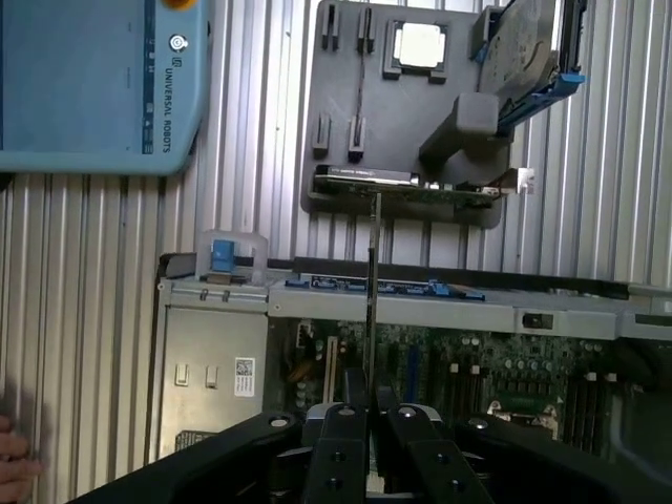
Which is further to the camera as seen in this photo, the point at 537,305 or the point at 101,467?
the point at 101,467

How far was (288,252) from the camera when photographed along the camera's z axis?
43.0cm

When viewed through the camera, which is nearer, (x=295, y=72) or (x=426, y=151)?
(x=426, y=151)

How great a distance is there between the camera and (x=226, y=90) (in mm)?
428

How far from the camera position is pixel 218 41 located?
42.7cm

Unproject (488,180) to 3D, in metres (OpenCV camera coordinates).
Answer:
(0.159, -0.080, 0.427)

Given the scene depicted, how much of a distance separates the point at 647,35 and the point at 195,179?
0.497 meters

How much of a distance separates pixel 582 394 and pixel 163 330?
0.400m

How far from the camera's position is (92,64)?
0.393 meters

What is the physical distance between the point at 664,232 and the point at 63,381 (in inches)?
25.57

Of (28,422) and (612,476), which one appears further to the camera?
(28,422)

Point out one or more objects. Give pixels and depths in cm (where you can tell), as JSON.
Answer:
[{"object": "teach pendant", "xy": [101, 83], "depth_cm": 39.4}, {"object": "ram", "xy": [373, 305]}, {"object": "motherboard", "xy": [473, 372], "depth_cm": 39.8}]

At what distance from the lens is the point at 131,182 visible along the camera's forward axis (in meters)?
0.426

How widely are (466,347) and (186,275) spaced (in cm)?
27.9

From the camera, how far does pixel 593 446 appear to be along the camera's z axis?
415mm

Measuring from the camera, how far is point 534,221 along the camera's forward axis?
431mm

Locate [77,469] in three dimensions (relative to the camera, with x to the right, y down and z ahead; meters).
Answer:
(-0.271, 0.224, 0.429)

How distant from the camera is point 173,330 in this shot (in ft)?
0.868
